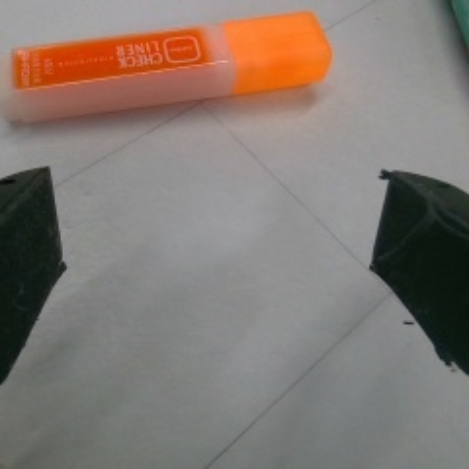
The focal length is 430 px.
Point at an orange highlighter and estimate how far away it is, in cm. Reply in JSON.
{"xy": [256, 53], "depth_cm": 14.5}
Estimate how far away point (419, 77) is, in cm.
17.0
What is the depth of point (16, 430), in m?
0.107
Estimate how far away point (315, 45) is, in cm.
14.8
